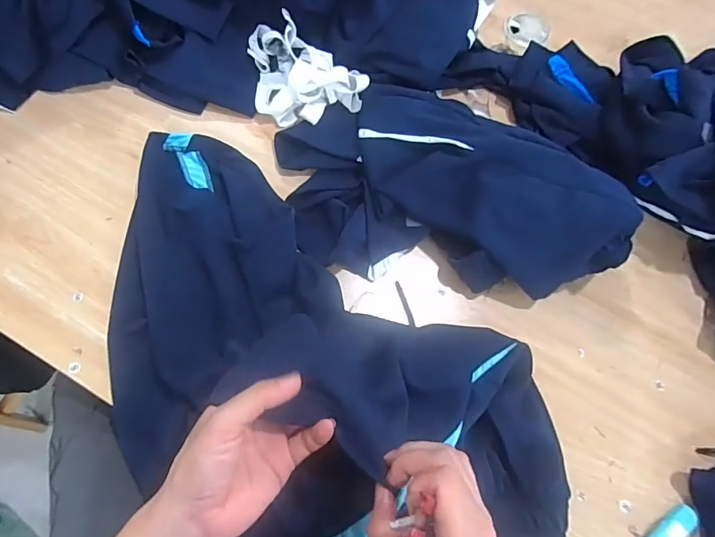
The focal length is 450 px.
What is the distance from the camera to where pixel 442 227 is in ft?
1.63

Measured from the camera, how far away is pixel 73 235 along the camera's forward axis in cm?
47.5

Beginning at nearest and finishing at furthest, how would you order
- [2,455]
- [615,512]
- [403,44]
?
[615,512] → [403,44] → [2,455]

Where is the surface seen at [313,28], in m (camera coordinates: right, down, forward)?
(-0.057, -0.303, 0.539)

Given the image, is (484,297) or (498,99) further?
(498,99)

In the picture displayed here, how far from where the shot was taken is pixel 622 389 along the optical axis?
525 mm

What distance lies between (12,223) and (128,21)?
10.68 inches

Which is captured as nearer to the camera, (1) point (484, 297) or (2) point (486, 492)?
(2) point (486, 492)

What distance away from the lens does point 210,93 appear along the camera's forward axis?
0.54 m

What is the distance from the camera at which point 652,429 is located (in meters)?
0.52

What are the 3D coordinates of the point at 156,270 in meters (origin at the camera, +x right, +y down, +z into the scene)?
(-0.217, 0.001, 0.459)

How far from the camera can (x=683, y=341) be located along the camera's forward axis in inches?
21.60

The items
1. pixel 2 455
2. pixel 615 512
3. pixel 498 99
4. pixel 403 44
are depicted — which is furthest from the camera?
pixel 2 455

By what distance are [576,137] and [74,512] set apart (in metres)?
0.69

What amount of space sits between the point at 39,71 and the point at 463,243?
1.810ft

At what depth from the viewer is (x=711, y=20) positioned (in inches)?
26.46

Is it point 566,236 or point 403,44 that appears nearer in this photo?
point 566,236

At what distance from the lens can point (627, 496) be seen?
1.616 ft

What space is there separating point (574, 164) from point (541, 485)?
0.31 m

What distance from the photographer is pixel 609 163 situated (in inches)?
22.49

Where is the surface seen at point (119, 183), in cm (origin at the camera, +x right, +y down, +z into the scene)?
(-28.6, -10.2, 49.9)

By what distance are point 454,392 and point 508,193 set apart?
0.683 ft

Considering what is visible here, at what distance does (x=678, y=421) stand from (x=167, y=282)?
554 millimetres
